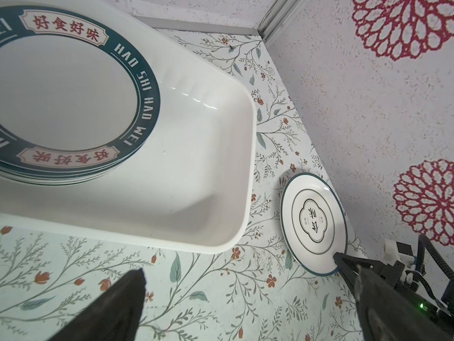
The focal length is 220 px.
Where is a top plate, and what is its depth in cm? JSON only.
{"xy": [54, 91], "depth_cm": 23.2}
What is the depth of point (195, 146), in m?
0.342
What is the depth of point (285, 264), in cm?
36.7
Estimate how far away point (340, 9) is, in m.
0.481
